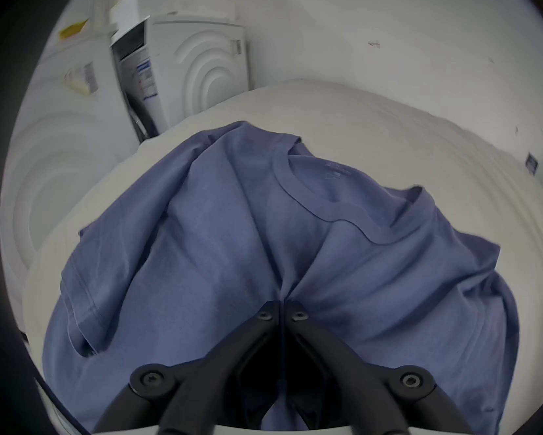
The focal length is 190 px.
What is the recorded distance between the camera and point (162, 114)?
401 millimetres

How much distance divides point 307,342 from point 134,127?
0.547m

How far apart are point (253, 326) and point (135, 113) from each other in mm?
563

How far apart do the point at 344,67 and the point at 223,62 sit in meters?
0.545

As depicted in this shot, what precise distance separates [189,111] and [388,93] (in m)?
0.867

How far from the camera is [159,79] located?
34.3cm

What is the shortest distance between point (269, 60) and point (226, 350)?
1097 millimetres

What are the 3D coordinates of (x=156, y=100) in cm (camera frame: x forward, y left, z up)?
(36.9, 30.9, 30.9)

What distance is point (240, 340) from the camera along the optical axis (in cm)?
6.6

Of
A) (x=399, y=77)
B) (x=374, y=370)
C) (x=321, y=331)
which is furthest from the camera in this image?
(x=399, y=77)

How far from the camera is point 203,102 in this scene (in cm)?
53.2

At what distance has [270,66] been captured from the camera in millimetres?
762

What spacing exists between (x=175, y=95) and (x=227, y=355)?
23.51 inches

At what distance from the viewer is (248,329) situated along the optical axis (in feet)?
0.244

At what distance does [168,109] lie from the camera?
411mm

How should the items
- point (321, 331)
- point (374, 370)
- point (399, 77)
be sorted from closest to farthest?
point (374, 370) < point (321, 331) < point (399, 77)

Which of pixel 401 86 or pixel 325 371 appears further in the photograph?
pixel 401 86

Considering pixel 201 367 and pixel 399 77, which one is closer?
pixel 201 367

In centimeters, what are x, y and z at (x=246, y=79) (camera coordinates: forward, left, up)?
(73.7, 12.9, 66.2)

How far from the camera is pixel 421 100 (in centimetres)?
58.1

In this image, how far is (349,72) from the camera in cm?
65.3

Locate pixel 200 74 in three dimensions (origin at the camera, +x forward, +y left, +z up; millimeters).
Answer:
(469, 241, 469)

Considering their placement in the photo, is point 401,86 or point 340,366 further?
point 401,86
